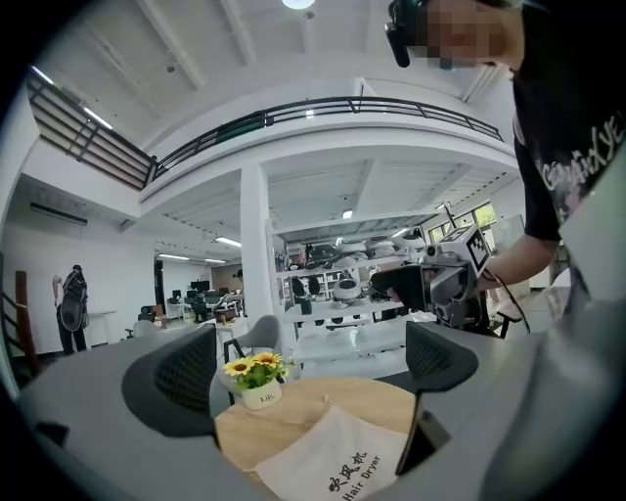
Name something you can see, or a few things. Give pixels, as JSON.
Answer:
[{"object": "bag", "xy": [337, 465]}]

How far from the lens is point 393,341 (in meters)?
1.19

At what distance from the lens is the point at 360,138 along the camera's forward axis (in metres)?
1.35

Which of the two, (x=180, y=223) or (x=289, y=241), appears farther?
(x=180, y=223)

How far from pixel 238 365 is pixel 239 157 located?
6.393 feet

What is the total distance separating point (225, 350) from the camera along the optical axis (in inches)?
37.99

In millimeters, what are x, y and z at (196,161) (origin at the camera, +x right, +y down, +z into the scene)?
(-1544, -1173, 1421)

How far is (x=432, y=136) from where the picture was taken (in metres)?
1.29

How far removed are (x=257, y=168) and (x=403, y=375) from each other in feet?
8.29

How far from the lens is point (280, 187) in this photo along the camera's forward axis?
229.6 centimetres

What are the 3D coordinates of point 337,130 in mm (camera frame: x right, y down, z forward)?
(249, -1375, 1378)

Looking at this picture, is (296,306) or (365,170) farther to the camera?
(365,170)

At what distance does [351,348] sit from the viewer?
127.2 centimetres

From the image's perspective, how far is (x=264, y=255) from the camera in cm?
133.4

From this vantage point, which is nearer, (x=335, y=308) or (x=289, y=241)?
(x=335, y=308)

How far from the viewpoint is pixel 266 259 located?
53.32 inches

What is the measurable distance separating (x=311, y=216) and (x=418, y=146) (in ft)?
8.69

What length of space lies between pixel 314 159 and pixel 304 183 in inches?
31.67
